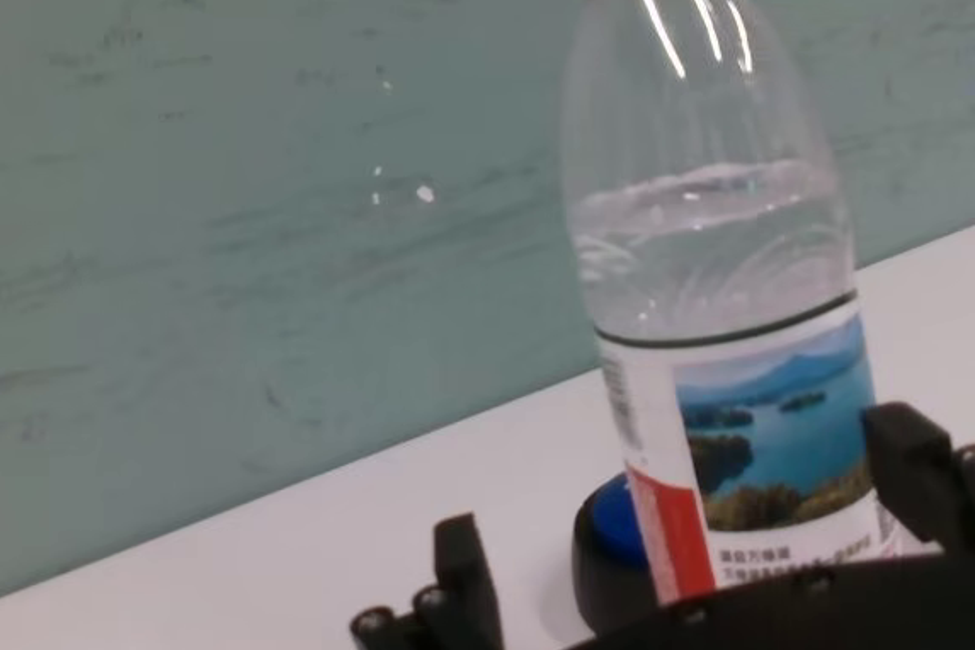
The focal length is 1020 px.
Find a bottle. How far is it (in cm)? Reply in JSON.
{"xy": [708, 218], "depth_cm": 21.4}
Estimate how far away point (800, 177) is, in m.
0.215
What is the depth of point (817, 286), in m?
0.216
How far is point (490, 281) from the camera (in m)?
0.545
